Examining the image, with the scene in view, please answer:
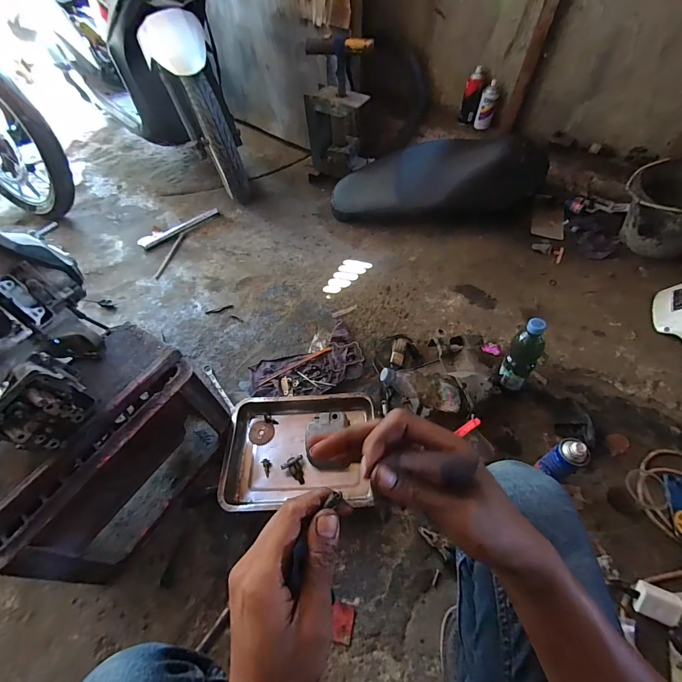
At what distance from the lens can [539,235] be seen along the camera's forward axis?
1203 mm

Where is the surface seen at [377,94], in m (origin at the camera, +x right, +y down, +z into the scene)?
(0.154, -1.038, 1.477)

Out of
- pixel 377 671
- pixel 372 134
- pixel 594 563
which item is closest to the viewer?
pixel 594 563

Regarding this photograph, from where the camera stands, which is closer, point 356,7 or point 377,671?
point 377,671

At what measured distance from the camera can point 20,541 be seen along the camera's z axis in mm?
516

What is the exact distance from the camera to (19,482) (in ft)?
1.81

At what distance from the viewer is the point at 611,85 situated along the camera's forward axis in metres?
1.14

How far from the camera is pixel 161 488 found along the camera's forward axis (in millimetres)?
817

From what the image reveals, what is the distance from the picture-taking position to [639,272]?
1068 millimetres

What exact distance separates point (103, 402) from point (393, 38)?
62.95 inches

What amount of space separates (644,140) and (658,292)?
557 mm

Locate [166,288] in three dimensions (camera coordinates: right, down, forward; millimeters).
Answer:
(-617, -186, 1241)

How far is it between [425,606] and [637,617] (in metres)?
0.36

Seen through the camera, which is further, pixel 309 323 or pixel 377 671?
pixel 309 323

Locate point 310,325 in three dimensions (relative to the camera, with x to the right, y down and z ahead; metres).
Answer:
(-0.094, -0.047, 1.074)

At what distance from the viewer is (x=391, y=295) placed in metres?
1.11

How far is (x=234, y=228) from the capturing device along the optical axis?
4.684 feet

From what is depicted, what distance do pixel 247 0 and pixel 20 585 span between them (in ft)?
6.64

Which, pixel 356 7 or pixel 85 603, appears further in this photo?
pixel 356 7

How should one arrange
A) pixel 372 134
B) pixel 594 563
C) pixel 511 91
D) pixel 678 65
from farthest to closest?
pixel 372 134, pixel 511 91, pixel 678 65, pixel 594 563

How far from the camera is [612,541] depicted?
66.5cm

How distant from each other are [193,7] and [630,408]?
5.886 ft

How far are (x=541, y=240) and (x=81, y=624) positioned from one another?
1.57 m
